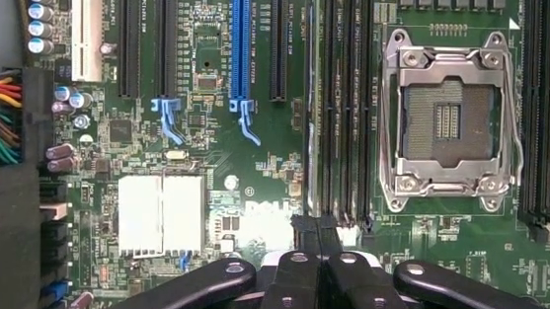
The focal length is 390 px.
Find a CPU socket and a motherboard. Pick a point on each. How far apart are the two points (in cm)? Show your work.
CPU socket: pixel (448, 124), depth ≈ 22.0 cm
Motherboard: pixel (360, 45), depth ≈ 21.8 cm
Difference across the image ≈ 6.7 cm
Depth difference = 22.0 − 21.8 = 0.2 cm
Total distance = √(difference across the image² + depth difference²) = √(6.7² + 0.2²) = 6.7 cm
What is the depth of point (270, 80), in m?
0.216
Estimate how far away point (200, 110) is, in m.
0.218
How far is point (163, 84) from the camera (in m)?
0.211
